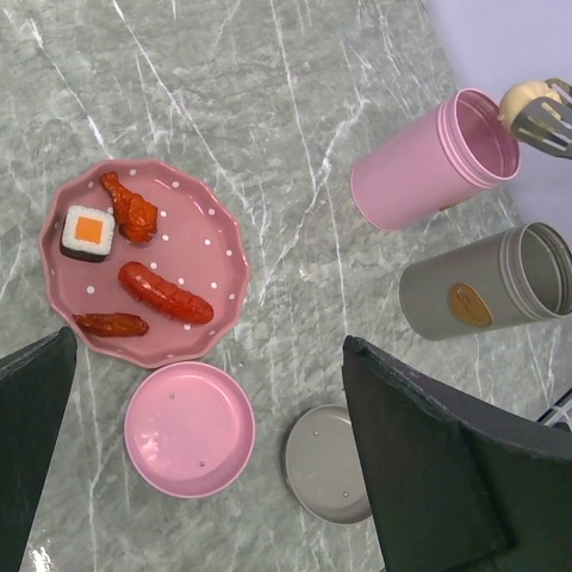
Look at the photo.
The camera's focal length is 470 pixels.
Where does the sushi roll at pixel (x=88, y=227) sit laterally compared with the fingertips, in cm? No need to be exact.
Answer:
Left by 11 cm.
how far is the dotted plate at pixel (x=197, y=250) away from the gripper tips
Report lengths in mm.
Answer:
~317 mm.
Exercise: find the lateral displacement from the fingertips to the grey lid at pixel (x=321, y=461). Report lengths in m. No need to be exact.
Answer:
Right by 0.10 m.
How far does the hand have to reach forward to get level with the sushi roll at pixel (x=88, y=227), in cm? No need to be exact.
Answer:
~21 cm.
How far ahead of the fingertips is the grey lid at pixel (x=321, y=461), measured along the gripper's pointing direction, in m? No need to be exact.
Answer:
~0.08 m.
